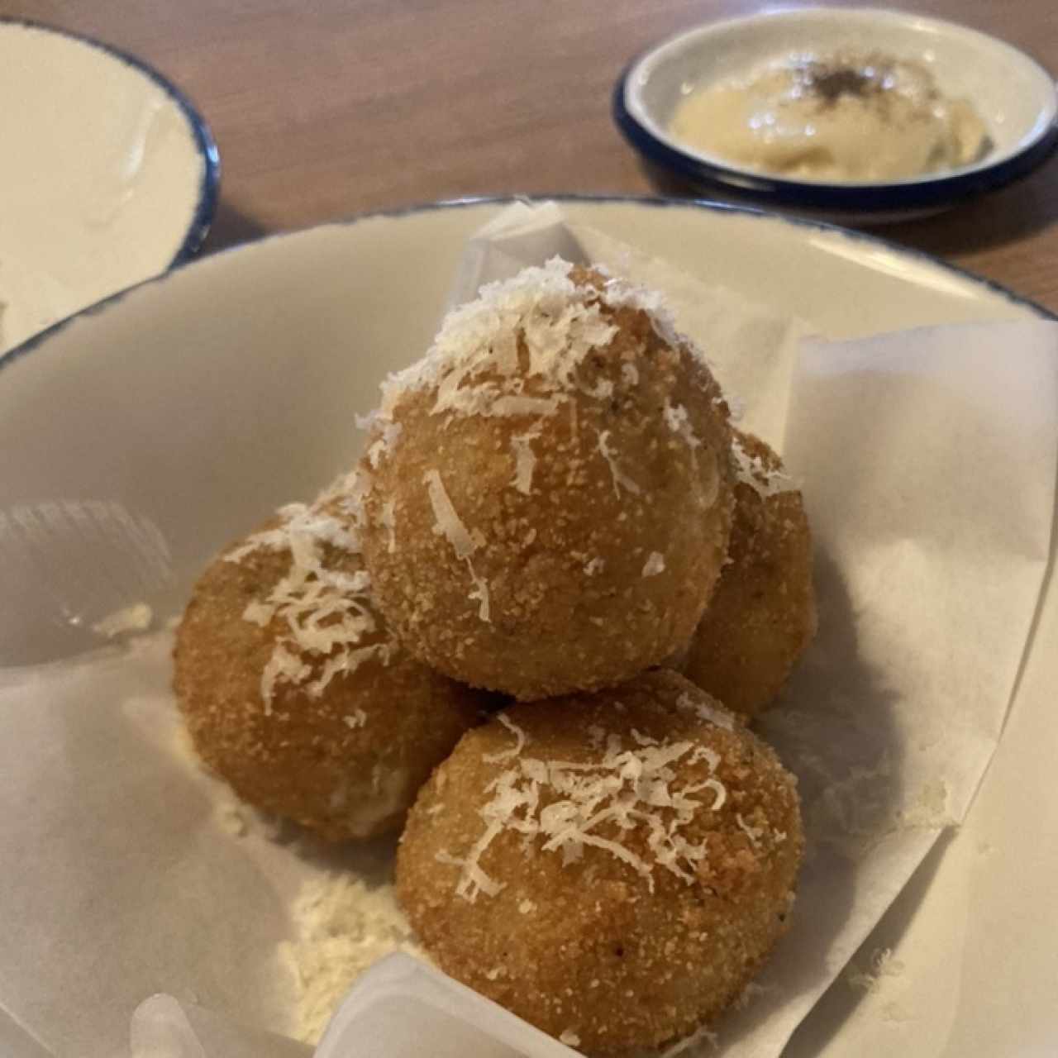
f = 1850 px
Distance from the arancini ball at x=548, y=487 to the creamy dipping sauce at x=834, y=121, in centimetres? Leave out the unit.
18.1
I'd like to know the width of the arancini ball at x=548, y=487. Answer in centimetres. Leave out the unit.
4.6
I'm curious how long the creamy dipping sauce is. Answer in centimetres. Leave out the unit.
6.4
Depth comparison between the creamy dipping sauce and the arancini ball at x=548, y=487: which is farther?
creamy dipping sauce
